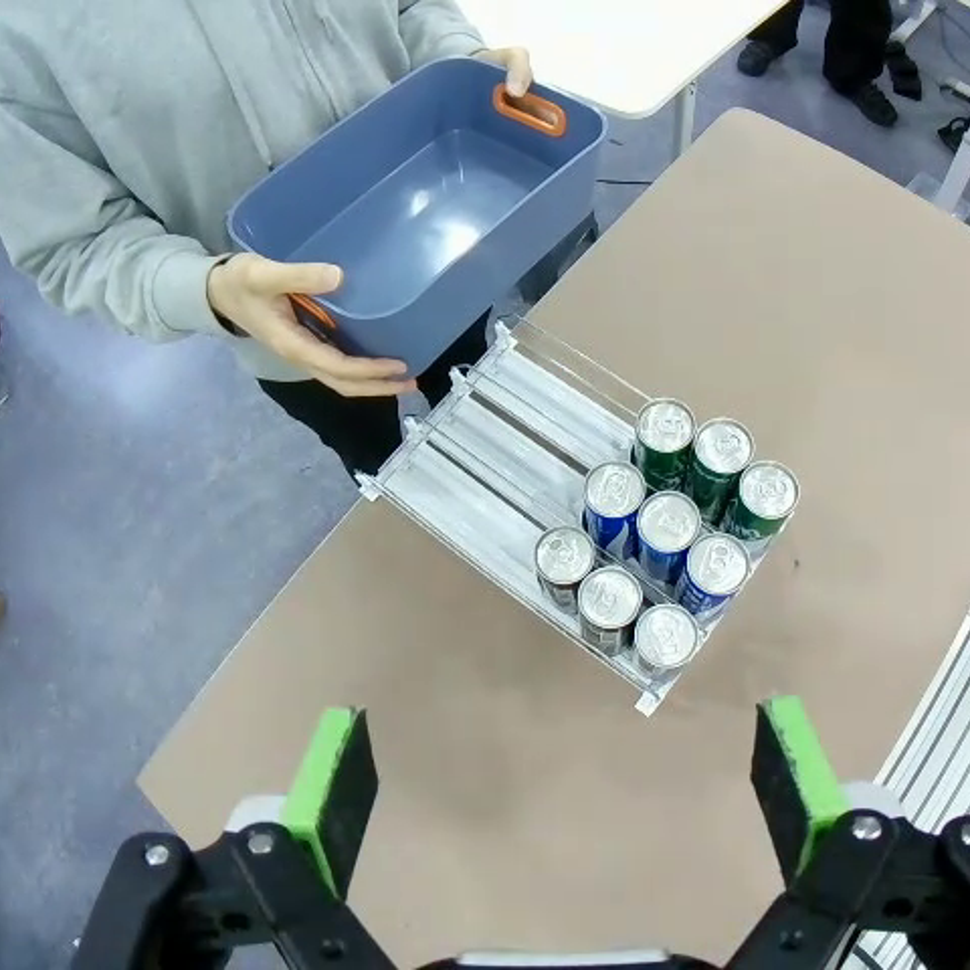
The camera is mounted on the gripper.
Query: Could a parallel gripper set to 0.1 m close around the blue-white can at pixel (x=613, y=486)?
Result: Yes
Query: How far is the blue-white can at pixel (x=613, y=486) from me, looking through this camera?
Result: Around 59.8 cm
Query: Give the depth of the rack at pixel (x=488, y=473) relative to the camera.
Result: Around 75.4 cm
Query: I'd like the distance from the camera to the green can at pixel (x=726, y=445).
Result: Around 60.1 cm
